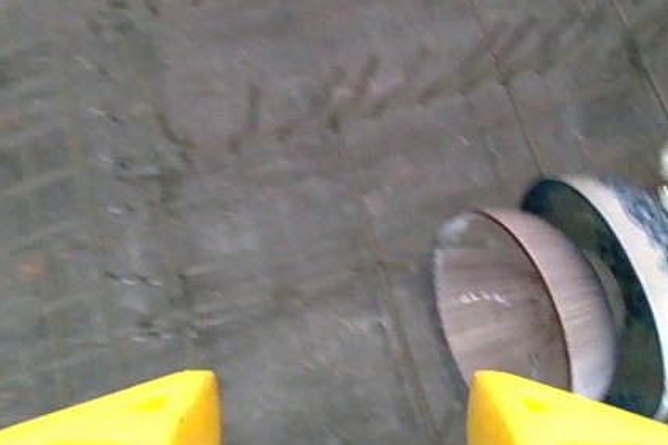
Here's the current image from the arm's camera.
Of two statements, 'the blue-patterned bowl at (x=662, y=264) is left of the centre' and 'the blue-patterned bowl at (x=662, y=264) is right of the centre', which is true, the first or the second?
the second
Which direction of camera yaw, right or left, would bring the blue-patterned bowl at (x=662, y=264) closer to the middle of the image?
right
